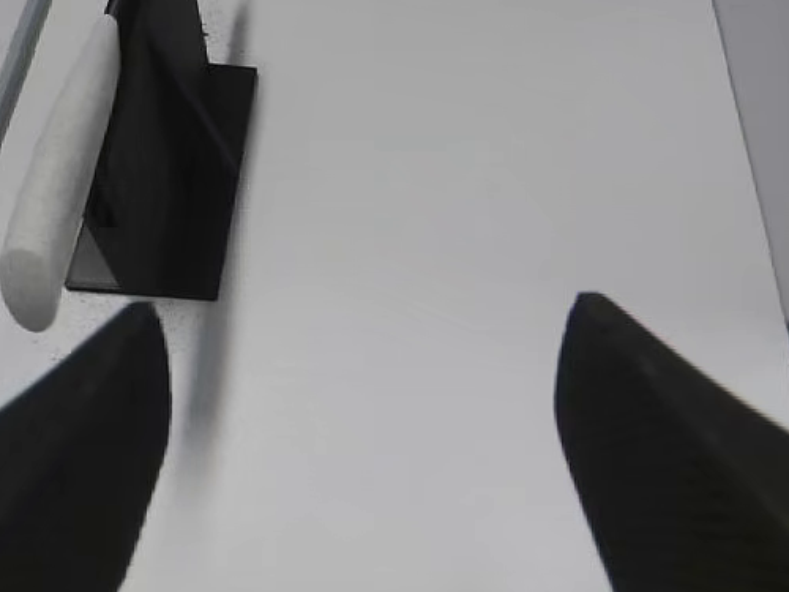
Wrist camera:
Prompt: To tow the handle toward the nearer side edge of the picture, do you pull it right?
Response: No

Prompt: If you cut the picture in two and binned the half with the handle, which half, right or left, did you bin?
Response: Left

